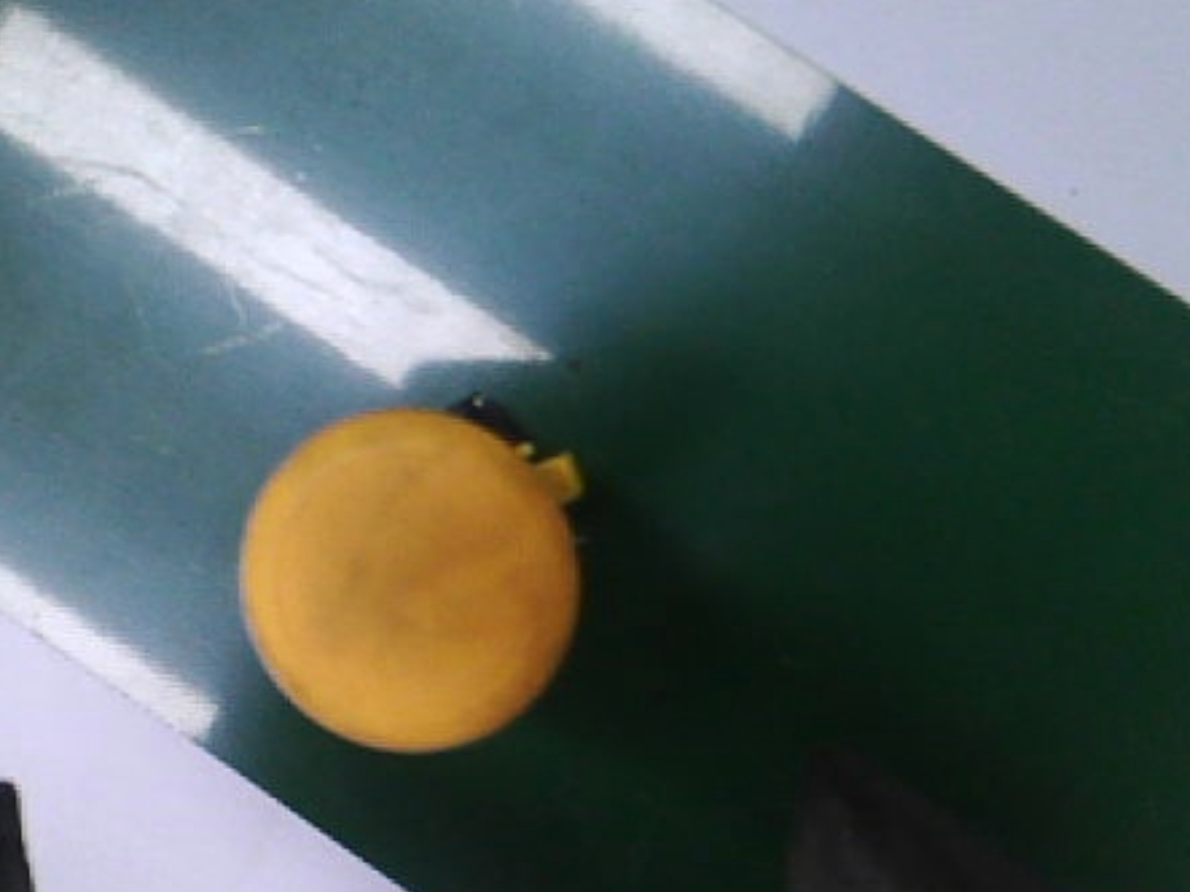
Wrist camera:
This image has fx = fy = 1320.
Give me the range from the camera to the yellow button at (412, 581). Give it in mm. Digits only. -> 147
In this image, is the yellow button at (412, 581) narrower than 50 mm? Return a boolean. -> true
